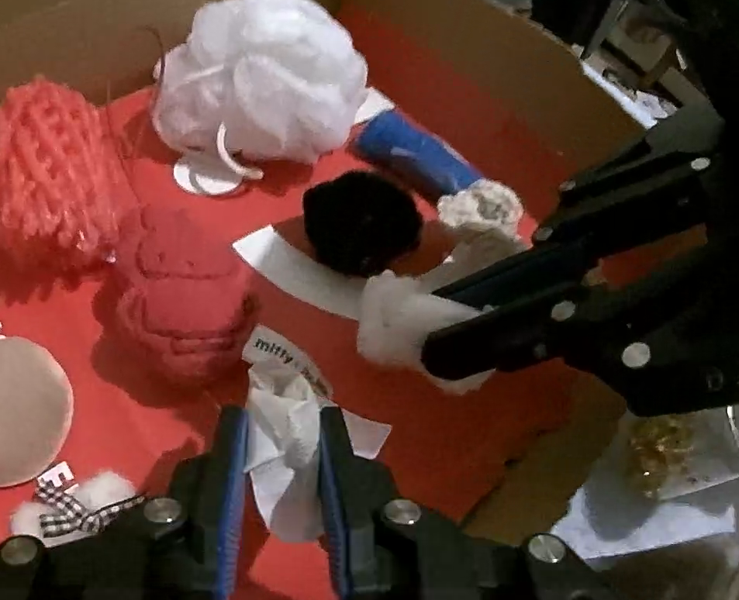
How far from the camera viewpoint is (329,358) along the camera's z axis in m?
0.170

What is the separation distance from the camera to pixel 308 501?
0.106 meters

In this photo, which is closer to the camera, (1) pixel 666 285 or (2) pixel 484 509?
(1) pixel 666 285

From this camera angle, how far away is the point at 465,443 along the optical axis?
0.164m

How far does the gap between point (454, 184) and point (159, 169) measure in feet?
0.447

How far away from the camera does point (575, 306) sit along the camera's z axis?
119mm

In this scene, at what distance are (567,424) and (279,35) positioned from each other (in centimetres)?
18.6

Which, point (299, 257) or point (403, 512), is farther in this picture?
point (299, 257)

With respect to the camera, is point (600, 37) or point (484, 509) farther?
point (600, 37)

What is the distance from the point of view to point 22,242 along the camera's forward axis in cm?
12.7

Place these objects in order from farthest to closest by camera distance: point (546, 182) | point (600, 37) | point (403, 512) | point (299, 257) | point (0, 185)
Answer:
point (600, 37) → point (546, 182) → point (299, 257) → point (0, 185) → point (403, 512)

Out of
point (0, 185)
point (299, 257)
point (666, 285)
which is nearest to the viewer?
point (666, 285)

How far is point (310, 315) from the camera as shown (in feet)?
0.580

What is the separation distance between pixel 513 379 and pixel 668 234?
0.083 metres

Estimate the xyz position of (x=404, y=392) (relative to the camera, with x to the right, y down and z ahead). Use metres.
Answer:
(0.013, 0.033, 0.170)

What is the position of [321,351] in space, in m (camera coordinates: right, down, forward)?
(-0.017, 0.019, 0.171)

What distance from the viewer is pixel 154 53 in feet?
0.684

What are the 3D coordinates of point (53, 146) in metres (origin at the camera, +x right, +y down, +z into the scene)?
(-0.105, -0.054, 0.129)

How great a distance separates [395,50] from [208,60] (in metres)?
0.136

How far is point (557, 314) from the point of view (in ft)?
0.396

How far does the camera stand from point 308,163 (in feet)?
0.717

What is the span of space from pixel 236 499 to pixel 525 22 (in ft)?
0.791

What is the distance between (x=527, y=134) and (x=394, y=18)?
0.110 meters
